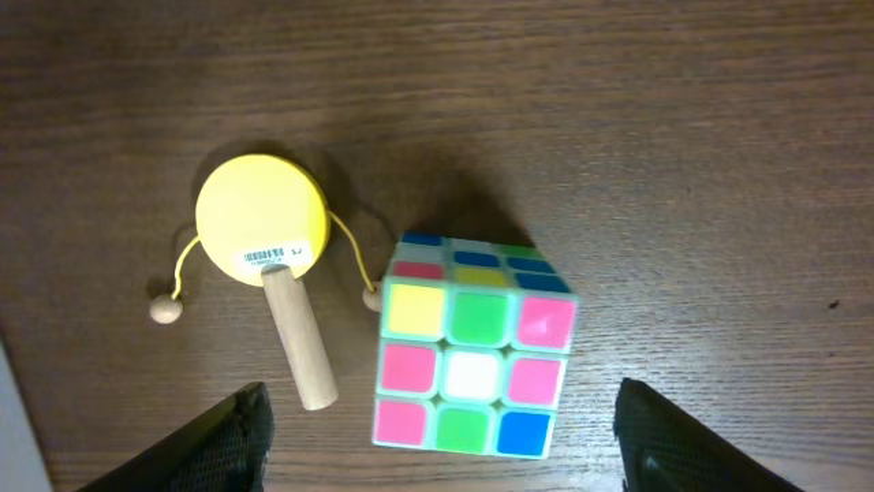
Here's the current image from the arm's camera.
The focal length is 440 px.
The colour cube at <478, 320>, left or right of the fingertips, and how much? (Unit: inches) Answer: right: 0.5 in
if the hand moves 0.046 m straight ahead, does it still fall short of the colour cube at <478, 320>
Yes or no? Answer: no
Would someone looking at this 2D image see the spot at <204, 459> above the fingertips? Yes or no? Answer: no
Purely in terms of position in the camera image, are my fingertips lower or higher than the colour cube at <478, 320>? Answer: lower
